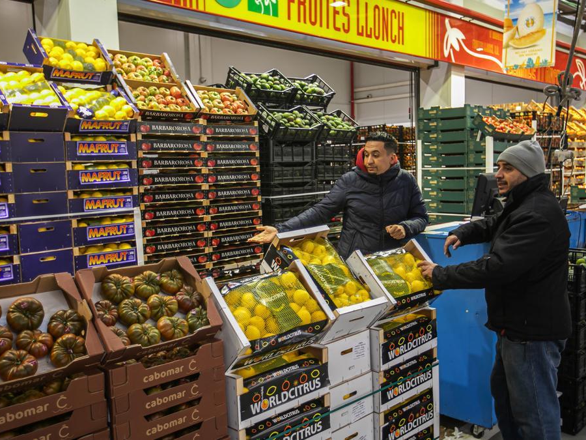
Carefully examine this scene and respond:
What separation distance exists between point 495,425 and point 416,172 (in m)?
6.23

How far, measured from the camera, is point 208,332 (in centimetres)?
223

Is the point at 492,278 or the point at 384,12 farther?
the point at 384,12

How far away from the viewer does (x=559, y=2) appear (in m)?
12.9

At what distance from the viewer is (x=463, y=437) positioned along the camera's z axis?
3757 millimetres

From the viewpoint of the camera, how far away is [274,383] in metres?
2.40

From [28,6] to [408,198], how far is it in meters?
4.87

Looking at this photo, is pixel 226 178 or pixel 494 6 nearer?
pixel 226 178

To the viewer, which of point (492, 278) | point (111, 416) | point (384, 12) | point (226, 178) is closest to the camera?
point (111, 416)

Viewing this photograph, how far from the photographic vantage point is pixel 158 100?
198 inches

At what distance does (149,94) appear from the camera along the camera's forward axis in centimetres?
505

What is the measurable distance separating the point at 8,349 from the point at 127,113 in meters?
2.85

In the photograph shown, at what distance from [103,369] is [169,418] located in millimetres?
323

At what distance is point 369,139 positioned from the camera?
3.85 metres

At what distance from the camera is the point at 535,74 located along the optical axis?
502 inches

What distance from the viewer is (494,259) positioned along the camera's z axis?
9.06 ft

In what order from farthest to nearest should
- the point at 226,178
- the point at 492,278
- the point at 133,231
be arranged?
1. the point at 226,178
2. the point at 133,231
3. the point at 492,278

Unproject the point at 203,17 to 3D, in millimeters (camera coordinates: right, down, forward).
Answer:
(-1013, -2288, 6282)

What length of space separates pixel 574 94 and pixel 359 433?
4.72 metres

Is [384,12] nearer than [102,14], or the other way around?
[102,14]

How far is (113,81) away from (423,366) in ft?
11.5

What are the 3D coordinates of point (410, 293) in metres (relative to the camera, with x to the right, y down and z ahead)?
(0.63, 0.39, 2.95)

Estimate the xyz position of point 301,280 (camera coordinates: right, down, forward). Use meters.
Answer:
(0.04, 0.29, 2.66)
